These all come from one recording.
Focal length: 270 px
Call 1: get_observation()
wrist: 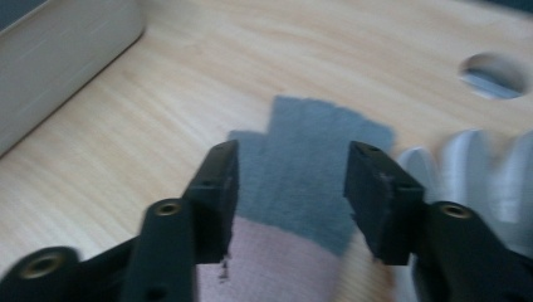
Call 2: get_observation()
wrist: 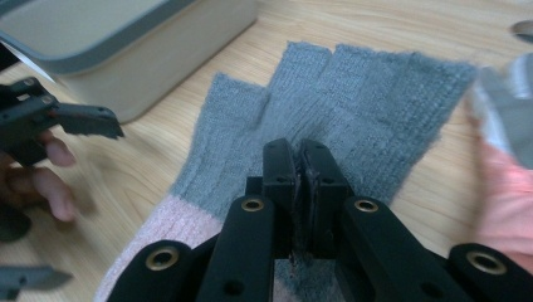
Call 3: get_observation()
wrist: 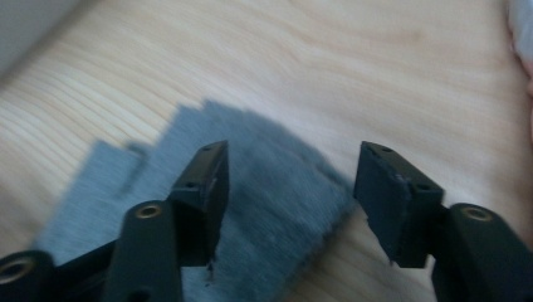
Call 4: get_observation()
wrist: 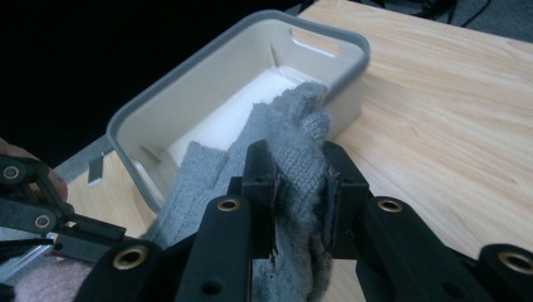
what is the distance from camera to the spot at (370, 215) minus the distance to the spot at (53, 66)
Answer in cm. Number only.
-53.3

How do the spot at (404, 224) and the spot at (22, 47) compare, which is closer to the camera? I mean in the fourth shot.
spot at (404, 224)

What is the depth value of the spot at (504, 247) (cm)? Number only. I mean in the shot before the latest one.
5.5

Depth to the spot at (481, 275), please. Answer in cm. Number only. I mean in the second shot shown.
5.1

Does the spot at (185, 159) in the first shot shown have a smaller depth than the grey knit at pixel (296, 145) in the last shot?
no

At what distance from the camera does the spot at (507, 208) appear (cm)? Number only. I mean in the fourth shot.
23.3

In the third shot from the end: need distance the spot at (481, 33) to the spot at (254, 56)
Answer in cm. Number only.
25.7

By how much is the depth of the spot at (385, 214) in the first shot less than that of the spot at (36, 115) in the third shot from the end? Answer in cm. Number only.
9.7

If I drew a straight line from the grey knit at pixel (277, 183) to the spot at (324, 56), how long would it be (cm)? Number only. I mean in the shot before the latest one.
8.8

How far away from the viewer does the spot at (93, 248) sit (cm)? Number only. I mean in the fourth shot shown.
11.3

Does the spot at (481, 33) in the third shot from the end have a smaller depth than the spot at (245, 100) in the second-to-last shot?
no

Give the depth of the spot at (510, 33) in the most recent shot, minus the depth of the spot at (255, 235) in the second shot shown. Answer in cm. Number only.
104.7

